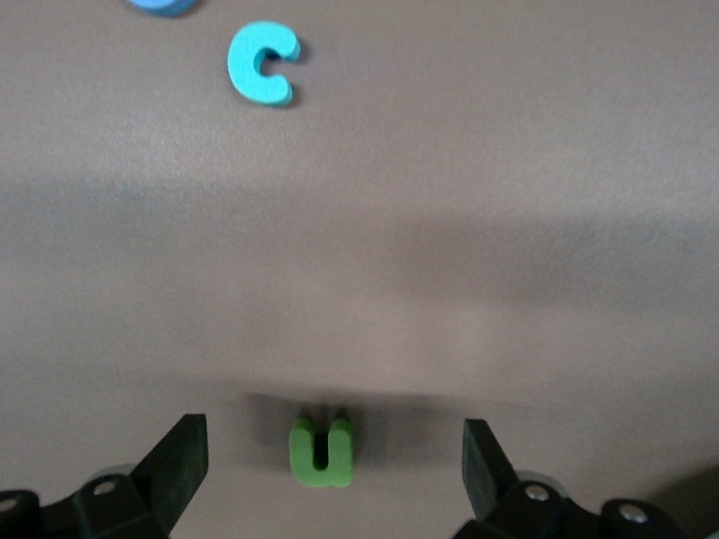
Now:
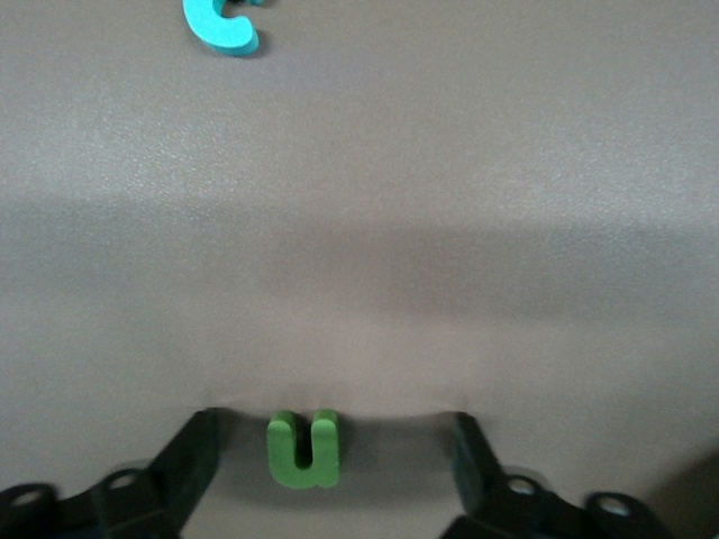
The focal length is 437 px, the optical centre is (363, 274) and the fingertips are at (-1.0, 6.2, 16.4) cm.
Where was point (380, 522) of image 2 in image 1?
[388, 518]
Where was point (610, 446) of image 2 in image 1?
[617, 445]
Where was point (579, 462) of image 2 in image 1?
[585, 461]
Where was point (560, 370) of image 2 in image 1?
[569, 362]
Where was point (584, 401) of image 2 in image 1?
[593, 397]
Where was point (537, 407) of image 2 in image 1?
[546, 401]
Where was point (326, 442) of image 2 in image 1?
[341, 449]
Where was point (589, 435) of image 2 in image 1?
[596, 433]
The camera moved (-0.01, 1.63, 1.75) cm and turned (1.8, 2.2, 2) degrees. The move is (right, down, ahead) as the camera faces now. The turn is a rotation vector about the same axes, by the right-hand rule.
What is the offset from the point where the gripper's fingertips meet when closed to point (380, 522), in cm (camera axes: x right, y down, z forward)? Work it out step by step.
Match in image 1: (388, 518)
Lens distortion: small, but the point shifts too little to triangulate reliably
Depth ~ 15.4 cm
Right of the camera ~ 0.6 cm
Down from the camera ~ 8.9 cm
Offset = (right, down, depth) - fingertips = (0.6, 8.9, 15.4) - (-1.0, 6.2, 16.4) = (1.6, 2.7, -1.0) cm
Would closing now pinch that exact spot? no
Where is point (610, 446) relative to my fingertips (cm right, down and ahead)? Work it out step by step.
Match in image 1: (617, 445)
Lens distortion: small
Without the rotation = (617, 445) rotated by (-1.8, -2.2, -2) degrees = (604, 448)
Parallax in x = 604 - 610 = -6 px, too small to triangulate
Depth ~ 14.8 cm
Right of the camera ~ 8.5 cm
Down from the camera ~ 5.9 cm
Offset = (right, down, depth) - fingertips = (8.5, 5.9, 14.8) - (-1.0, 6.2, 16.4) = (9.5, -0.3, -1.6) cm
Would closing now pinch that exact spot? no
